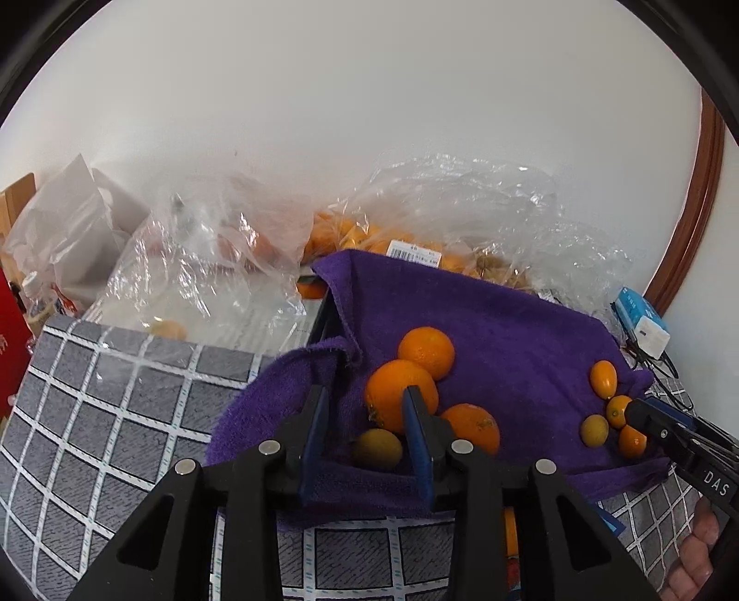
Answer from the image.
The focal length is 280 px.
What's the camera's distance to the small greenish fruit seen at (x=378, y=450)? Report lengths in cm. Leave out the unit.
13.2
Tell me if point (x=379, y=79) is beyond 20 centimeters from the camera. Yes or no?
yes
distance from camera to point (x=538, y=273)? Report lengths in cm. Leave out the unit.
30.7
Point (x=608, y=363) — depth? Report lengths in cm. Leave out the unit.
21.3
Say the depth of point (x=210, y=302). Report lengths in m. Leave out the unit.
0.194
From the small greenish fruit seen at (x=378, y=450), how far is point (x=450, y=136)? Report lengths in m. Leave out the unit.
0.361
